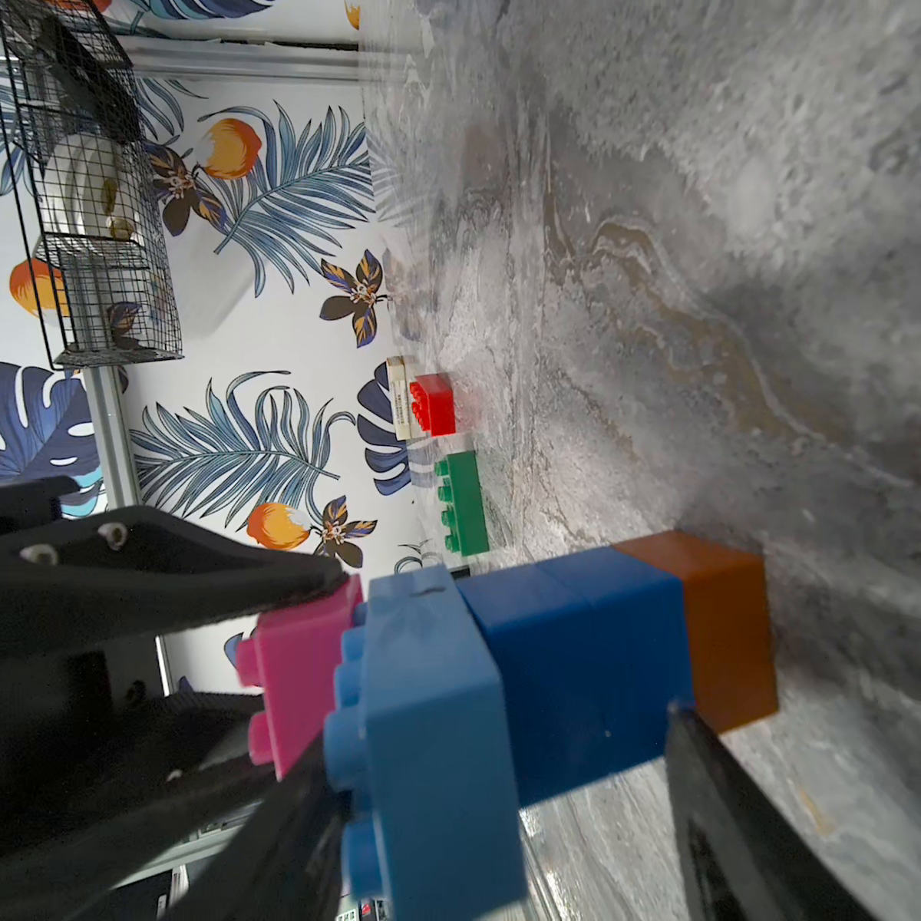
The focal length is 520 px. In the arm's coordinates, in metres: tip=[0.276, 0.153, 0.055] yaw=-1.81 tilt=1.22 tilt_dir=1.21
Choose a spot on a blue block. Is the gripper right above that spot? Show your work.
Blue block: at (569, 678)
Spot straight below the gripper: (754, 670)
Offset right in the picture: about 0.002 m
Offset up in the picture: about 0.013 m
Picture right, in the arm's axes = (cos(yaw), sin(yaw)) = (cos(-1.81), sin(-1.81)) = (-0.237, -0.972)
Picture up, in the arm's axes = (-sin(yaw), cos(yaw)) = (0.972, -0.237)
Move = offset right * picture right + offset up * picture up = 0.002 * (-0.237, -0.972) + 0.013 * (0.972, -0.237) = (0.012, -0.005) m
New position = tip + move = (0.276, 0.153) + (0.012, -0.005) = (0.288, 0.148) m
Distance to move = sqrt(0.012^2 + (-0.005)^2) = 0.013 m
Lined up (within 0.02 m)? 0.013 < 0.02, so yes
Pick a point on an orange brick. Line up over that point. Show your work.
Orange brick: at (729, 630)
Spot straight below the gripper: (754, 670)
Offset right in the picture: about 0.003 m
Offset up in the picture: about 0.014 m
Picture right, in the arm's axes = (cos(yaw), sin(yaw)) = (cos(-1.81), sin(-1.81)) = (-0.237, -0.972)
Picture up, in the arm's axes = (-sin(yaw), cos(yaw)) = (0.972, -0.237)
Move = offset right * picture right + offset up * picture up = 0.003 * (-0.237, -0.972) + 0.014 * (0.972, -0.237) = (0.013, -0.006) m
New position = tip + move = (0.276, 0.153) + (0.013, -0.006) = (0.289, 0.147) m
Distance to move = sqrt(0.013^2 + (-0.006)^2) = 0.014 m
Lined up already (within 0.02 m)? 0.014 < 0.02, so yes
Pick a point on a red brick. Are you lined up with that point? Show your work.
Red brick: at (434, 404)
Spot straight below the gripper: (754, 670)
Offset right in the picture: about -0.303 m
Offset up in the picture: about -0.021 m (measured in the arm's xy plane; from this camera angle, the point appears above the landing spot)
Picture right, in the arm's axes = (cos(yaw), sin(yaw)) = (cos(-1.81), sin(-1.81)) = (-0.237, -0.972)
Picture up, in the arm's axes = (-sin(yaw), cos(yaw)) = (0.972, -0.237)
Move = offset right * picture right + offset up * picture up = -0.303 * (-0.237, -0.972) + (-0.021) * (0.972, -0.237) = (0.051, 0.299) m
New position = tip + move = (0.276, 0.153) + (0.051, 0.299) = (0.327, 0.452) m
Distance to move = sqrt(0.051^2 + 0.299^2) = 0.303 m
Lined up (within 0.02 m)? 0.303 >= 0.02, so no
